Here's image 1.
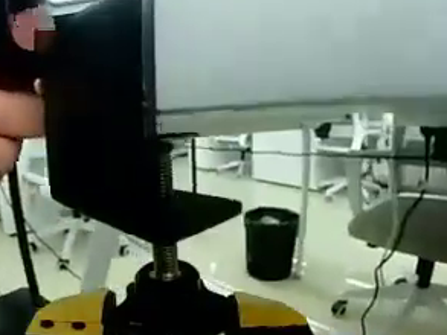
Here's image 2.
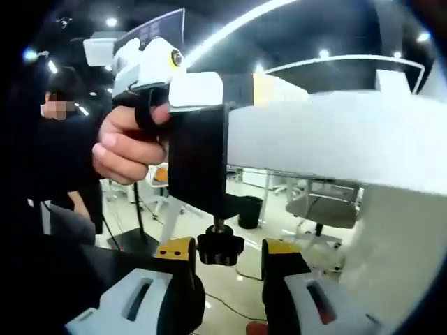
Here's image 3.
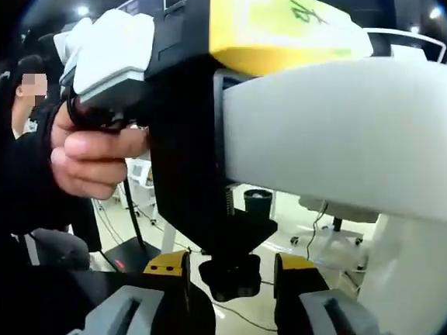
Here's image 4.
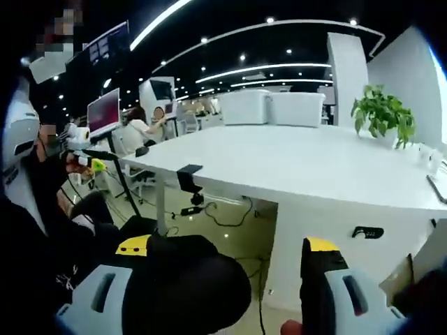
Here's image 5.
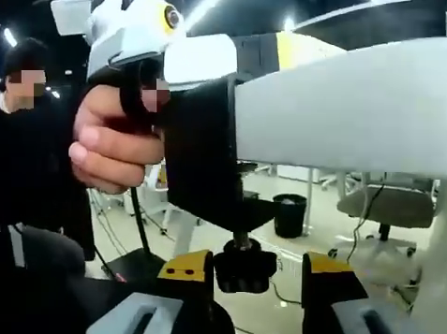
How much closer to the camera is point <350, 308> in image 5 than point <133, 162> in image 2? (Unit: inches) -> 2.5
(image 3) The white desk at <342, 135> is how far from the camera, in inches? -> 0.8
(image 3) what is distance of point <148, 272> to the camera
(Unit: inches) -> 2.7
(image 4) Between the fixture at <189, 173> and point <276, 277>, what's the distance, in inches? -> 15.4
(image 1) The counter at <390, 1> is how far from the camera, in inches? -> 1.0
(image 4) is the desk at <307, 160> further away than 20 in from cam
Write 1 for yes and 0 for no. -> 0
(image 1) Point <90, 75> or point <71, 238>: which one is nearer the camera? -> point <90, 75>
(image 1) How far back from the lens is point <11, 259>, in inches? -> 54.3
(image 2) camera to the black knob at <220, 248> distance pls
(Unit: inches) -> 3.5
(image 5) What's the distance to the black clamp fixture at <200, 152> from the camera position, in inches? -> 2.9
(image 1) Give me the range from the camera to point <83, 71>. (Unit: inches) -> 2.7
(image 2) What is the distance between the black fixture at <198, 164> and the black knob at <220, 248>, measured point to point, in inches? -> 2.3
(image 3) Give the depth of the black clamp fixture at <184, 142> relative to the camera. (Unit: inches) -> 1.9
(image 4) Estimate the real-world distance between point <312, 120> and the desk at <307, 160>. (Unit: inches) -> 27.9
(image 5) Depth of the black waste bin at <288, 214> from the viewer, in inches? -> 51.1
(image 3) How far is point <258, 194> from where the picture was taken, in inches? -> 59.0
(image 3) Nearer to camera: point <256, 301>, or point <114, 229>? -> point <256, 301>
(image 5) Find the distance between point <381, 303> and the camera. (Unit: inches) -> 1.6
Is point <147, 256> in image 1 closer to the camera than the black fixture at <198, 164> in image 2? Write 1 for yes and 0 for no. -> 0
